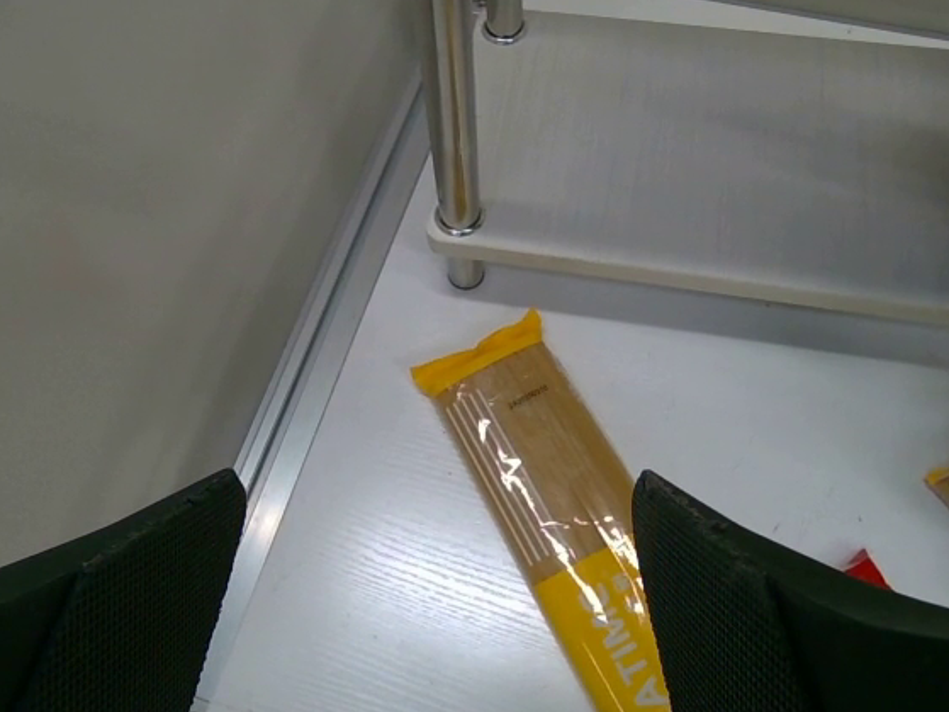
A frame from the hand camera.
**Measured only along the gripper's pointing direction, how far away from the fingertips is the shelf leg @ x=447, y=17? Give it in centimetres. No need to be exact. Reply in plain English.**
Along the tool axis, the shelf leg @ x=447, y=17 sits beyond the tool tip by 21cm.

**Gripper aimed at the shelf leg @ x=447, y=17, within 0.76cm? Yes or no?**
no

